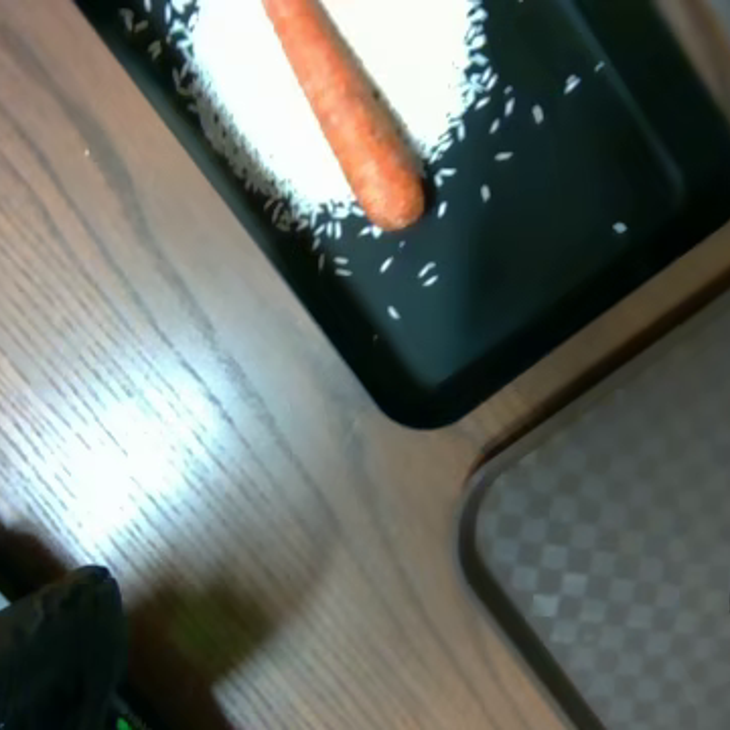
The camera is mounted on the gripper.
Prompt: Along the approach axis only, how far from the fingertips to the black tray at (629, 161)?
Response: 9.7 inches

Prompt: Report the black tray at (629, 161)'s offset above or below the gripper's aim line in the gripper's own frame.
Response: 0.9 inches up

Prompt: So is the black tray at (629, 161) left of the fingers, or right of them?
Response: Right

